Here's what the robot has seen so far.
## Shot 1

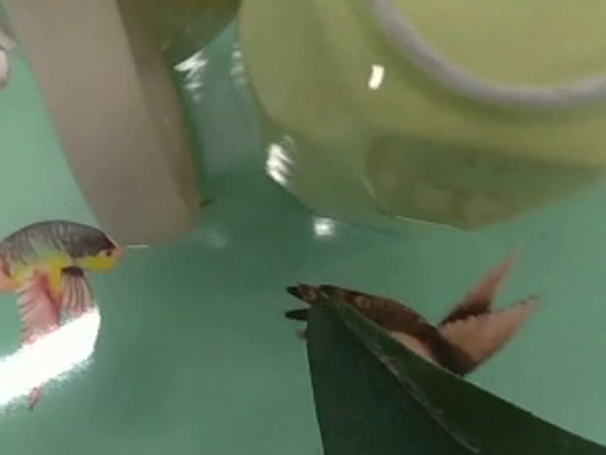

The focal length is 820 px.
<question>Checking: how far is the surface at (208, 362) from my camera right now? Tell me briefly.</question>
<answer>It's about 0.218 meters away.</answer>
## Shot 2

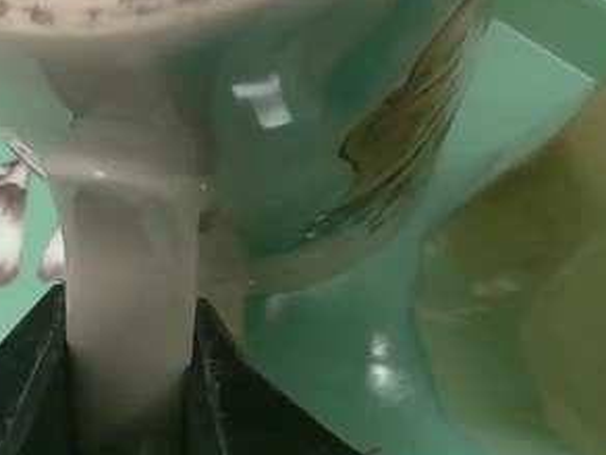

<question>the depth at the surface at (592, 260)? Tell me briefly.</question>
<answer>0.098 meters, roughly.</answer>
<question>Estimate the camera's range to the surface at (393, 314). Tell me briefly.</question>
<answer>0.190 meters from the camera.</answer>
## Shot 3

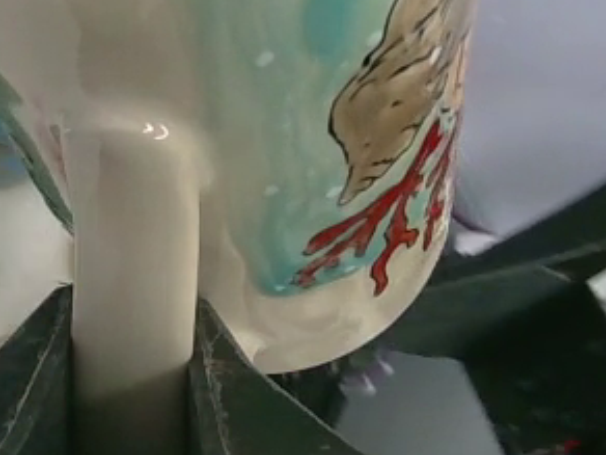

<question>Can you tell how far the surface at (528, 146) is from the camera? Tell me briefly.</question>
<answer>Approximately 0.894 meters.</answer>
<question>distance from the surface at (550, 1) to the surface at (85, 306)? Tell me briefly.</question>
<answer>My estimate is 0.745 meters.</answer>
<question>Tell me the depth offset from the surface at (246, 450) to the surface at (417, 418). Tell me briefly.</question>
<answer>About 0.753 meters.</answer>
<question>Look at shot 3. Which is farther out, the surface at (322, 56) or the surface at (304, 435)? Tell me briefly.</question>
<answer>The surface at (322, 56) is the farther one.</answer>
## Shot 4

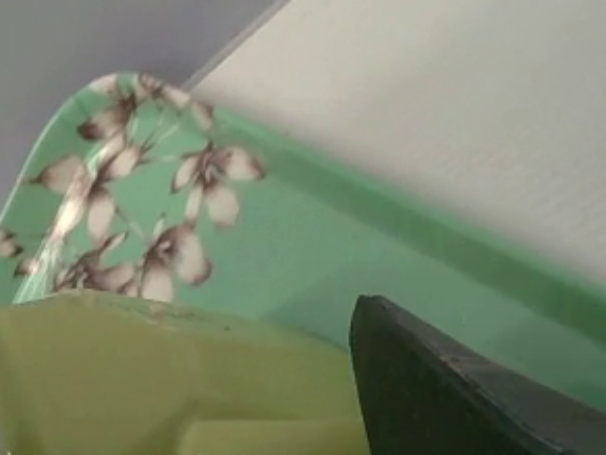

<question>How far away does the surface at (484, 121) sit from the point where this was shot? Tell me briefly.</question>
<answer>Somewhere near 0.223 meters.</answer>
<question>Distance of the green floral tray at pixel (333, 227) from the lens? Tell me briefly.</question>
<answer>Roughly 0.236 meters.</answer>
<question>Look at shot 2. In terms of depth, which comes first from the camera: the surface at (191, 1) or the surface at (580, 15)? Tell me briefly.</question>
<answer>I'd say the surface at (191, 1).</answer>
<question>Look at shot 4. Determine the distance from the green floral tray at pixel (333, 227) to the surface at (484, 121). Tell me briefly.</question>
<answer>0.049 meters or so.</answer>
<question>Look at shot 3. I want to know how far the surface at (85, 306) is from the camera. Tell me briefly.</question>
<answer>About 0.113 meters from the camera.</answer>
